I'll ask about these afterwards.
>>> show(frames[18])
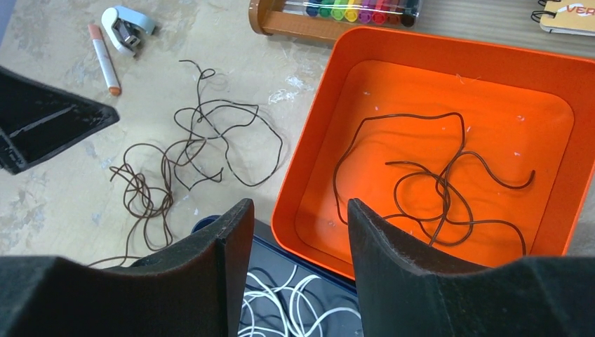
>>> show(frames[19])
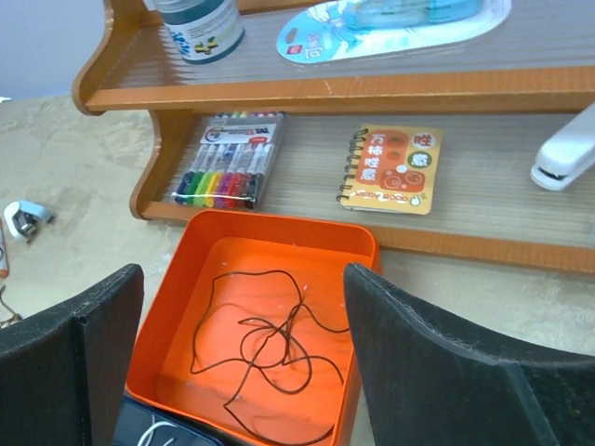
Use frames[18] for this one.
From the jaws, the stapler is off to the left as seen in the photo.
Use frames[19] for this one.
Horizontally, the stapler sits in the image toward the right.
